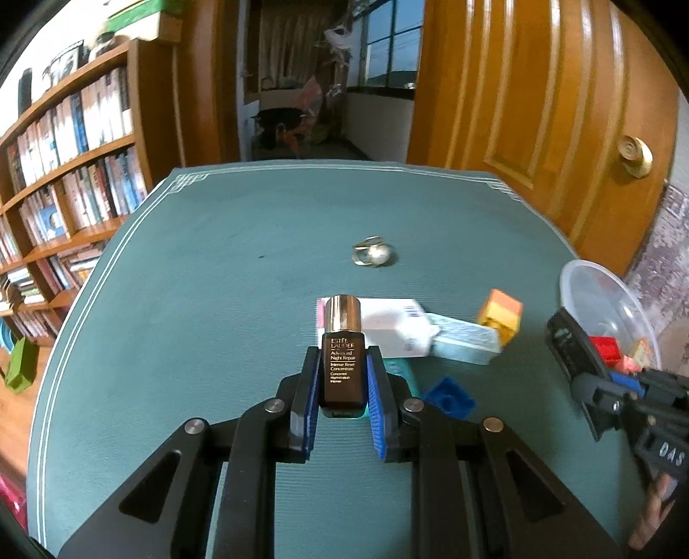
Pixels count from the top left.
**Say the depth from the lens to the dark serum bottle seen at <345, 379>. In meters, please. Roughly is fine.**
The depth is 0.11 m.

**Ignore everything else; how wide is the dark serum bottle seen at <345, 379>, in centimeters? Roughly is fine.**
Somewhere near 2 cm.

